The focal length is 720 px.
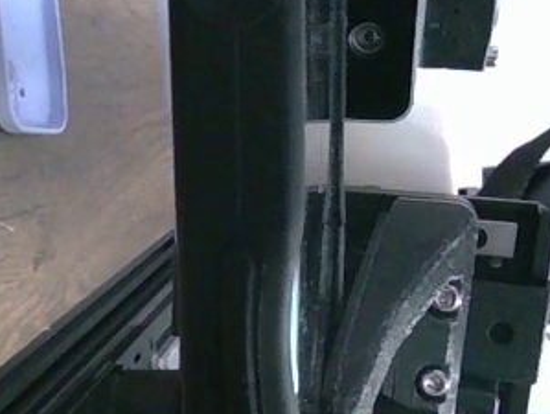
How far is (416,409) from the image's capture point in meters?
0.168

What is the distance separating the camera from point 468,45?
0.594ft

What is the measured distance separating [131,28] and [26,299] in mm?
299

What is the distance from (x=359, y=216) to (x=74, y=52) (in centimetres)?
40.6

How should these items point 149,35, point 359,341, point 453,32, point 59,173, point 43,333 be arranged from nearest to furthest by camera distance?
point 359,341 < point 453,32 < point 43,333 < point 59,173 < point 149,35

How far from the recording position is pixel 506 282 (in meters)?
0.196

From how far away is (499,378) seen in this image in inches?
7.65

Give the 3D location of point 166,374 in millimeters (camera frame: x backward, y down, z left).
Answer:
(-527, 125, 81)

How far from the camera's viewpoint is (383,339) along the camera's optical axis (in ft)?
0.437

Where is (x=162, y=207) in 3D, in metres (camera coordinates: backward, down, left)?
(-0.704, 0.001, 0.110)

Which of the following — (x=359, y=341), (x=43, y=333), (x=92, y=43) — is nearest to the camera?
(x=359, y=341)

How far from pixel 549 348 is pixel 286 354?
1.074ft

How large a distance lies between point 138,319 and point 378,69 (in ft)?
1.546

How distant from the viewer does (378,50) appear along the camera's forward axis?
0.600ft

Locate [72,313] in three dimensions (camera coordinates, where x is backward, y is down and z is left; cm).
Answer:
(-49.8, 7.5, 14.3)

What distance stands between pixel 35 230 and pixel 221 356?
411mm

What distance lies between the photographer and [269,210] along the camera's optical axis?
70 millimetres

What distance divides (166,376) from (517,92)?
18.21 inches

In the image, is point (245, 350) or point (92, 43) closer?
point (245, 350)

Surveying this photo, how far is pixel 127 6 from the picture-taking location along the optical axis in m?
0.645

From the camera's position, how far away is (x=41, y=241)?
1.517 feet

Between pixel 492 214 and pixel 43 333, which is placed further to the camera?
pixel 43 333

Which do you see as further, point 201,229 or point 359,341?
point 359,341
